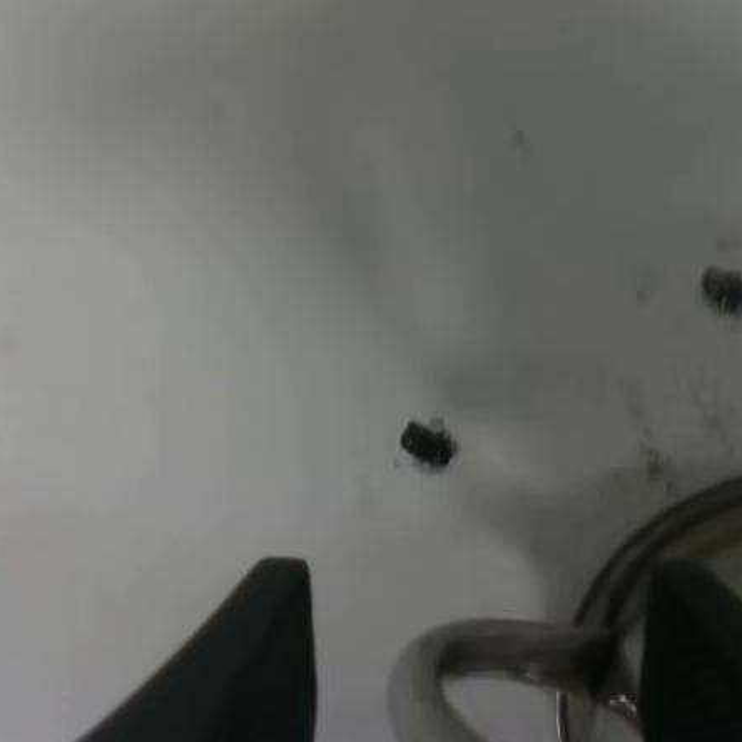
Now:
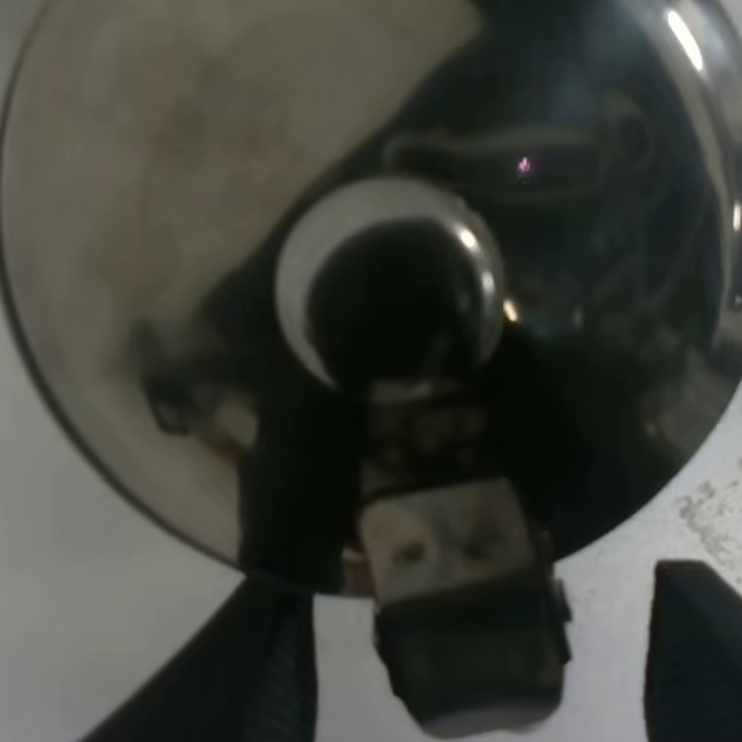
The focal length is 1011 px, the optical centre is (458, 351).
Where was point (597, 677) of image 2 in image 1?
out of view
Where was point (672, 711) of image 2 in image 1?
on the gripper
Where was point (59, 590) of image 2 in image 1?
out of view
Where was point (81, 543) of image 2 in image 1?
out of view
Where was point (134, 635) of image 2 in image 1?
out of view
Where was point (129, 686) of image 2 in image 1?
out of view
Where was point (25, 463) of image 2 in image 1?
out of view
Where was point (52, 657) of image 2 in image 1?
out of view
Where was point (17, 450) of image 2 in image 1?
out of view
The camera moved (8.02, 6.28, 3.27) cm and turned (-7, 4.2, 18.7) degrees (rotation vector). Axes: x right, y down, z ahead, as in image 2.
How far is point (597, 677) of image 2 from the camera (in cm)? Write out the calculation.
Match in image 1: out of view, so can't triangulate
Depth ≈ 20.4 cm
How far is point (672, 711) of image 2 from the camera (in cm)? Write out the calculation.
Match in image 1: it moves with the camera, so can't triangulate
Depth ≈ 10.7 cm
